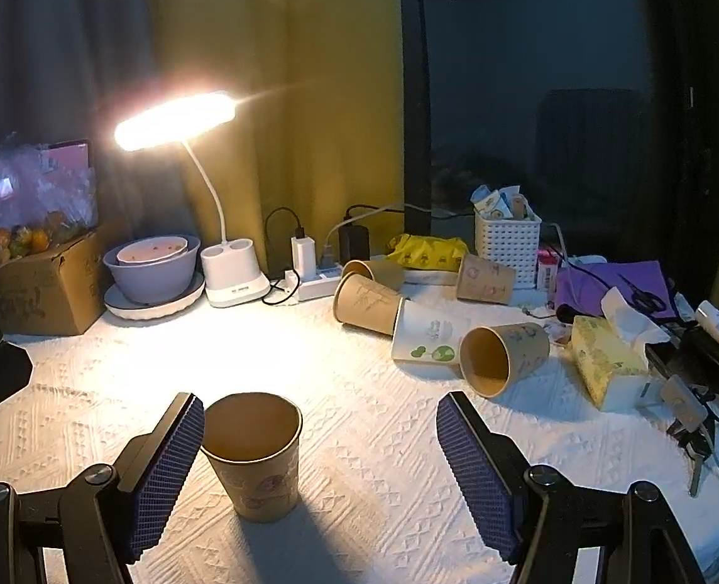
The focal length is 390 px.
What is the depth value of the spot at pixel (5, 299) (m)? 0.421 metres
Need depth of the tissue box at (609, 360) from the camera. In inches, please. 13.3 inches
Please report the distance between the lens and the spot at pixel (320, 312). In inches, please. 22.3 inches
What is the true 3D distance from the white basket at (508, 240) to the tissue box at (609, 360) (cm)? 27.8 centimetres
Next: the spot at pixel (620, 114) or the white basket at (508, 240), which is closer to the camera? the white basket at (508, 240)
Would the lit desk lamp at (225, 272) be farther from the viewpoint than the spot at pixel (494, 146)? no
